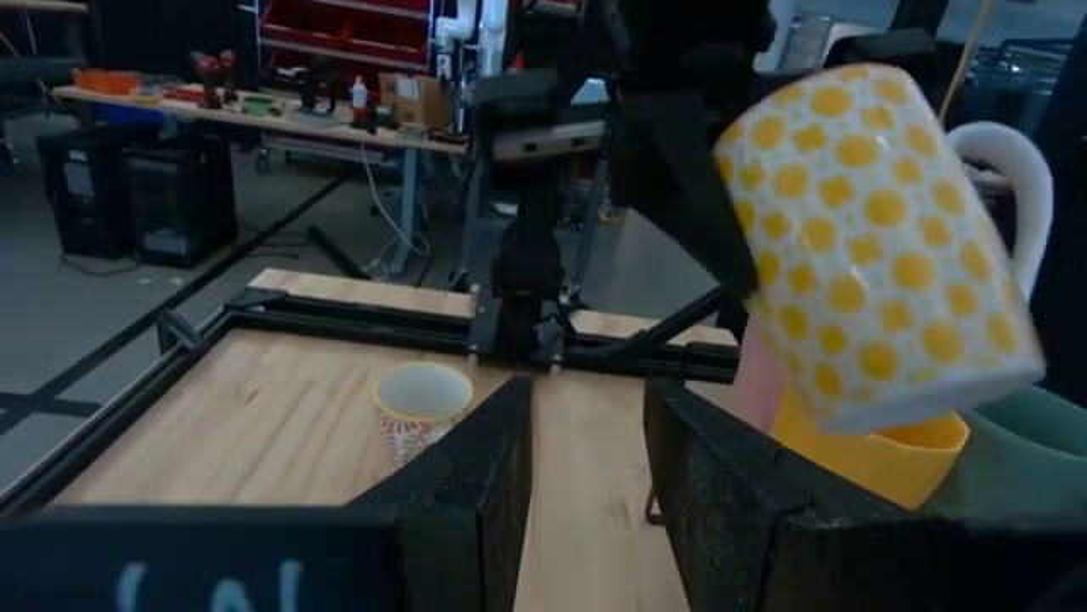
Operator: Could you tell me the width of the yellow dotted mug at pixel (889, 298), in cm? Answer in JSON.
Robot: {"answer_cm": 10.9}
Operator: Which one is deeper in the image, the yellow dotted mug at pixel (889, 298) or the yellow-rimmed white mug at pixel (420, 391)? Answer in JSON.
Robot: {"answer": "yellow-rimmed white mug"}
